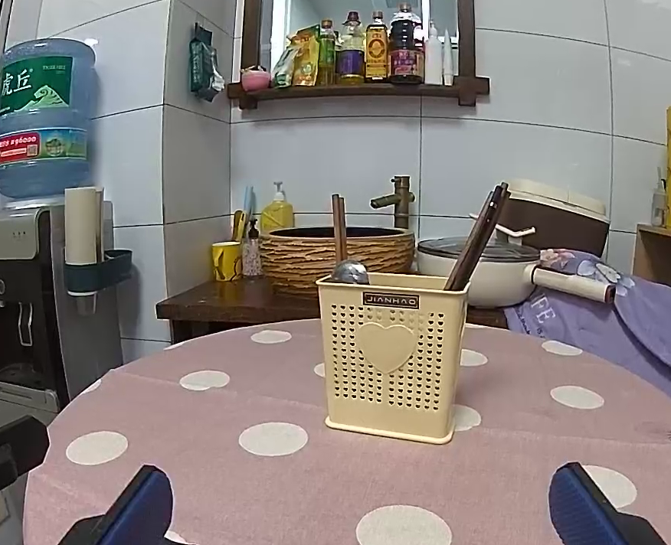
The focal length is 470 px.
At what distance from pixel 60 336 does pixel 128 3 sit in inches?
34.58

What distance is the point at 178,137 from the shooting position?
3.788 feet

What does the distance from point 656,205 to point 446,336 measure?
1209 mm

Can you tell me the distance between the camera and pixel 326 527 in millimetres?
318

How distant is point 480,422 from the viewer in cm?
48.1

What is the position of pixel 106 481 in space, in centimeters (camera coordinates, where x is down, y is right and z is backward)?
(18.5, -21.4, -36.6)

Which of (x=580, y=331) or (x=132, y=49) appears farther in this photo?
(x=132, y=49)

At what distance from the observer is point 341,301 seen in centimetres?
44.9

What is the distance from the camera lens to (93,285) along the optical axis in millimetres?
943

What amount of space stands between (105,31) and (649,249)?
171.0 cm

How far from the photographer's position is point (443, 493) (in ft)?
1.17

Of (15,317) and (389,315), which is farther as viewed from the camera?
(15,317)

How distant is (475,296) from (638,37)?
3.587 feet

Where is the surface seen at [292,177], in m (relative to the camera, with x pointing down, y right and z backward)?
(-0.299, -0.135, -1.449)

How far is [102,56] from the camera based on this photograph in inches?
42.25

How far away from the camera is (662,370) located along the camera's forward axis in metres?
0.69

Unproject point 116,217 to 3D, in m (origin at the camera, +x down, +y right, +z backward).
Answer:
(-0.157, -0.570, -1.136)

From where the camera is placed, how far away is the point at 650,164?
48.08 inches

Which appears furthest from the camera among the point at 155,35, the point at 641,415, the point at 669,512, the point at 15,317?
the point at 155,35

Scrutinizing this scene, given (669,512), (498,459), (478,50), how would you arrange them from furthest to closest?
(478,50) > (498,459) > (669,512)

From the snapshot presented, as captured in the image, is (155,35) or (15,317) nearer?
(15,317)

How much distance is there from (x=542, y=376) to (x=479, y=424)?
0.602 ft

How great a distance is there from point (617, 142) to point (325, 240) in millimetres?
976
